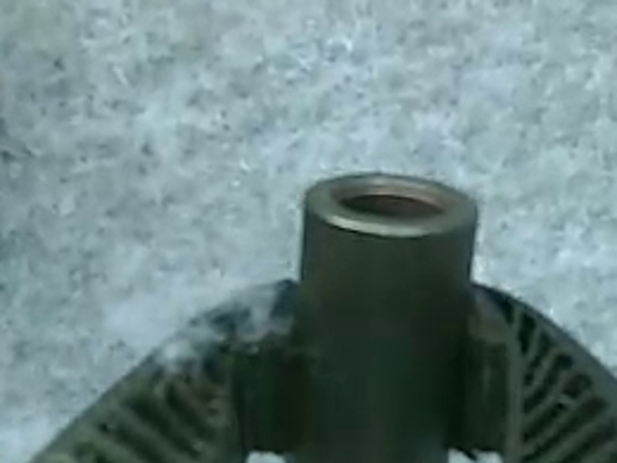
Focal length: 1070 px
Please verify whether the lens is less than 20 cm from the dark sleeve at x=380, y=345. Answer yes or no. yes
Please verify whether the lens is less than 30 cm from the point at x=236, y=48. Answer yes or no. yes
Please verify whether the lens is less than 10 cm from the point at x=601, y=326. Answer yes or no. no
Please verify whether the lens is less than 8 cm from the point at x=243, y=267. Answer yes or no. no
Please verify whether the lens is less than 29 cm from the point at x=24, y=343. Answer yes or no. yes
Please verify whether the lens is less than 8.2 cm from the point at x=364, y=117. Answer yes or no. no
